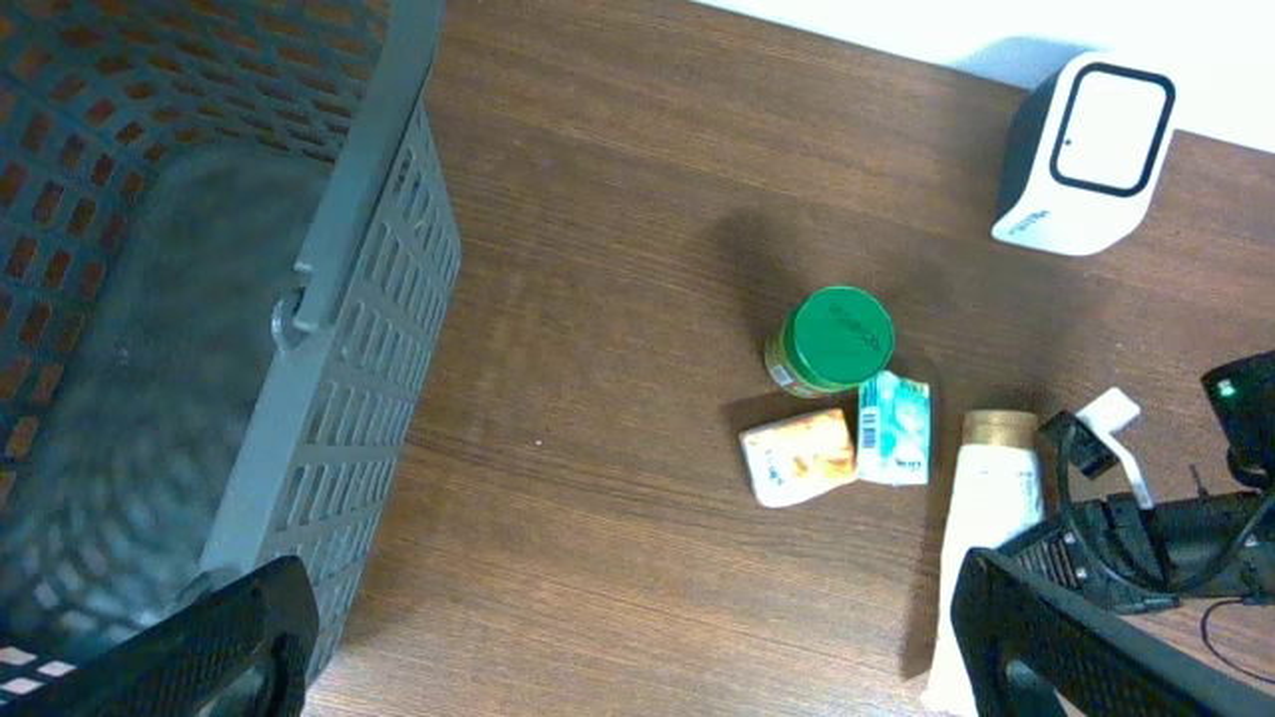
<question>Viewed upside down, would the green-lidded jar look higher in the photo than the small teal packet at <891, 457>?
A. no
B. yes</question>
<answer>A. no</answer>
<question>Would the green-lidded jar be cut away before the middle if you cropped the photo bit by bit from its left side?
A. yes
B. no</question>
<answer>B. no</answer>
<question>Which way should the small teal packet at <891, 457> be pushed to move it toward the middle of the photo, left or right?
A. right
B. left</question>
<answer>B. left</answer>
